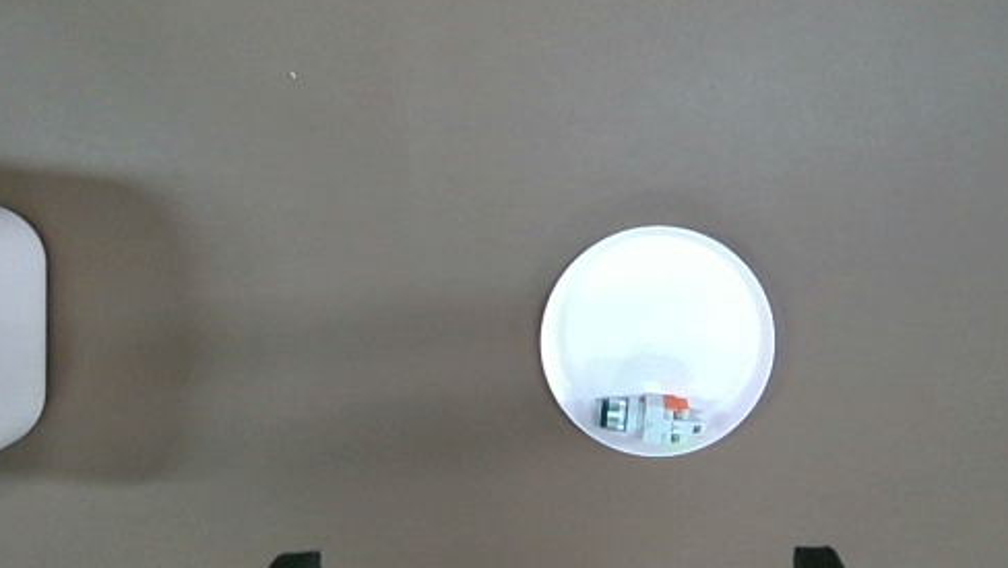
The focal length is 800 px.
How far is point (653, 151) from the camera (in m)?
0.63
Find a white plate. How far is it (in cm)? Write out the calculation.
Position in the image: (655, 325)
Endpoints: (540, 341), (773, 341)
Size in the image = 773 − 540 = 233 px
Physical size ≈ 18.5 cm
Depth = focal length × physical size / size in the image = 800 × 18.5 / 233 = 63.5 cm
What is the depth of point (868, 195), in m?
0.63
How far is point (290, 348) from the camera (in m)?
0.65
